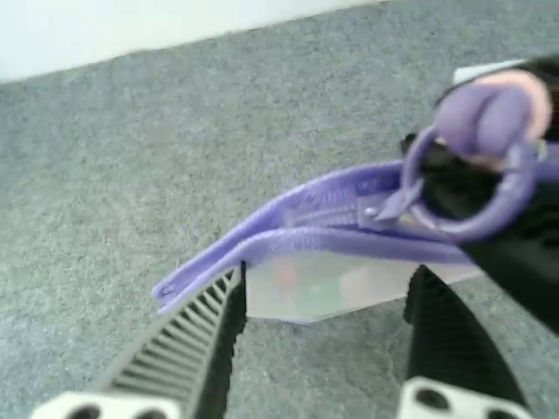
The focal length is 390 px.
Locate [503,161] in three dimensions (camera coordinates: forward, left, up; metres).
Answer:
(0.065, -0.037, 0.008)

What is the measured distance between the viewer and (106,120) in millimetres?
411

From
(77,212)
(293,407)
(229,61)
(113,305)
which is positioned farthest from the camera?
(229,61)

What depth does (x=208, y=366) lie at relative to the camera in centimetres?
8.6

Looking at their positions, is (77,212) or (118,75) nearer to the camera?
(77,212)

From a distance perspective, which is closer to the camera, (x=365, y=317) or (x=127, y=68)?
(x=365, y=317)

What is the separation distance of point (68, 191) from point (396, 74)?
13.57 inches

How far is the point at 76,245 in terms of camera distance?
14.11 inches

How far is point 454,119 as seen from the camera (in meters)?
0.066

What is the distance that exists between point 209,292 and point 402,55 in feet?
1.244

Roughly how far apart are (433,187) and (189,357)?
0.063 meters

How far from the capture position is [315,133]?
38.3 centimetres

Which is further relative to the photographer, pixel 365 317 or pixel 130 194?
pixel 130 194

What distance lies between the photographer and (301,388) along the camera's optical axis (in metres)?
0.295

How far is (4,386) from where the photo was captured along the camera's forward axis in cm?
31.5

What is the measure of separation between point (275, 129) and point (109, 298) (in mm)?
216

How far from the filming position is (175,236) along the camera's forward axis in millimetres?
353

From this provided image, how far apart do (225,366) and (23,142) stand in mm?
413

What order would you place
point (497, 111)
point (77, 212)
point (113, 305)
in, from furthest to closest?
point (77, 212), point (113, 305), point (497, 111)

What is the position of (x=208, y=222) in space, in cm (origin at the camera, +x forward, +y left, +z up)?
(35.6, 6.3, -1.1)

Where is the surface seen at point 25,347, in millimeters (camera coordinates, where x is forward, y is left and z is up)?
(326, 208, -114)

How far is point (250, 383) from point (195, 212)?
15.3 centimetres

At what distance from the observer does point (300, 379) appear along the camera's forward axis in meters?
0.298
